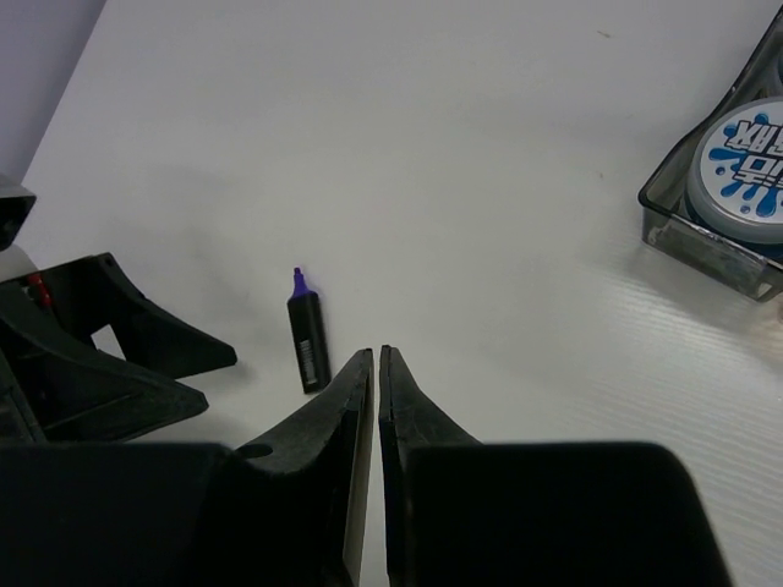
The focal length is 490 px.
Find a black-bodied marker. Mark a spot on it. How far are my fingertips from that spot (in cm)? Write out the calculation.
Where the fingertips would meet: pixel (376, 359), depth ~ 14.9 cm
Black-bodied marker: pixel (308, 333), depth ~ 35.4 cm
Ahead = object depth - fingertip depth = 35.4 - 14.9 = 20.5 cm
Right of the fingertips ~ -5.7 cm
Down from the fingertips ~ 0.7 cm
Straight-line distance = sqrt(ahead**2 + right**2 + down**2) = sqrt(20.5**2 + (-5.7)**2 + 0.7**2) = 21.3 cm
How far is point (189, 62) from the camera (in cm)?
51.5
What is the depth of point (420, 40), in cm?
39.4
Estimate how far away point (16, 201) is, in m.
0.266
